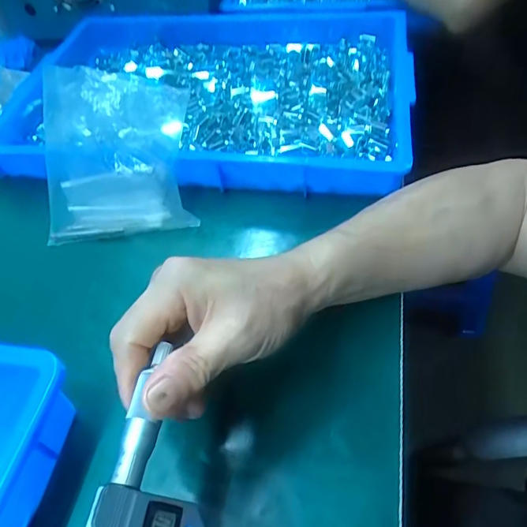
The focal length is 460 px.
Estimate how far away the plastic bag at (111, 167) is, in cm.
40.8
